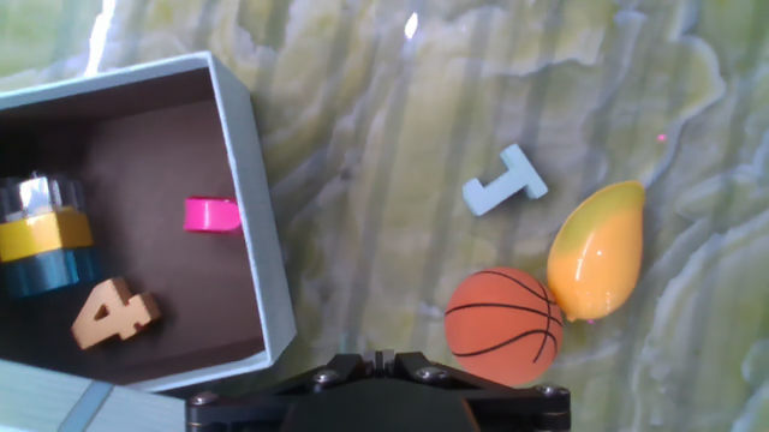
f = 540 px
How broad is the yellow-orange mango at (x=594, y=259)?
About 46mm

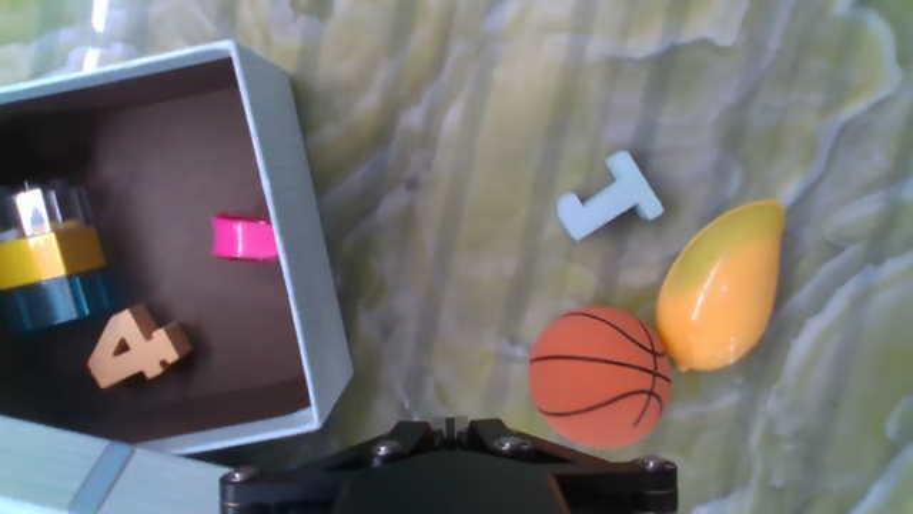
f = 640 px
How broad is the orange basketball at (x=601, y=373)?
About 57mm

